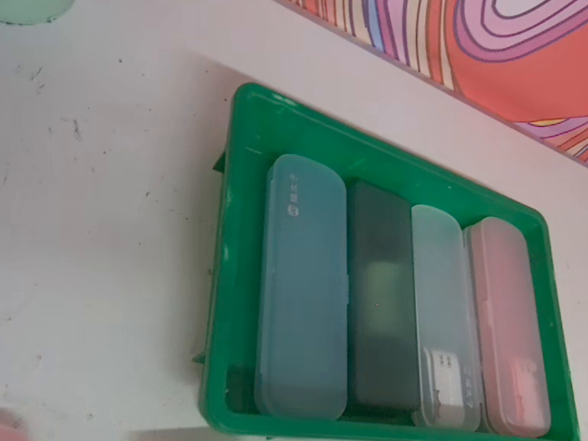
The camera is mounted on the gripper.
Report the depth value at the point at (370, 401). Answer: 39.2 cm
Please report the distance between the lens and the point at (342, 302). Answer: 42.8 cm
Now find how far the point at (342, 302) is from the point at (91, 381). Answer: 19.5 cm
